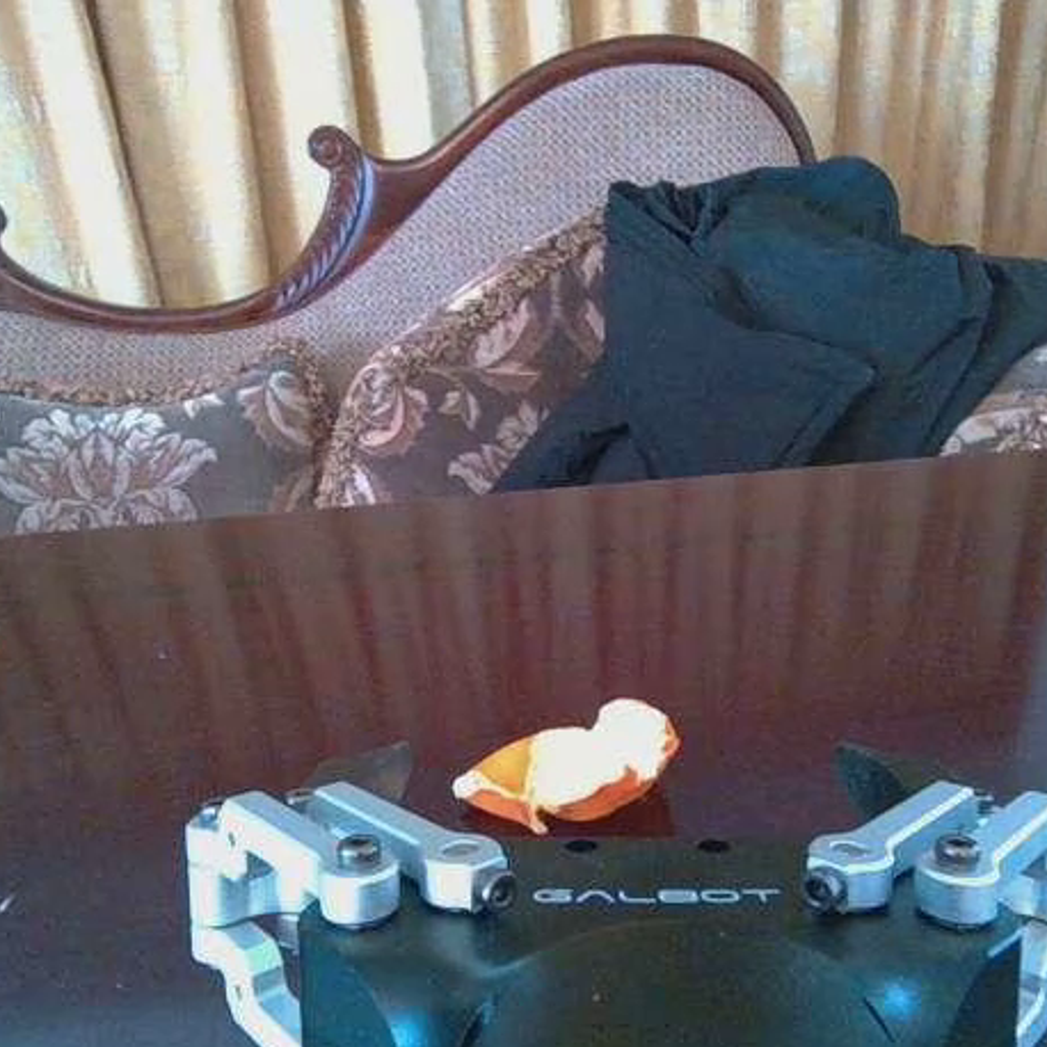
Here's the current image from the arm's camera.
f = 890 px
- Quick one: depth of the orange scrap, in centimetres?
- 22.3cm
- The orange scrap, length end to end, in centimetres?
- 5.4cm
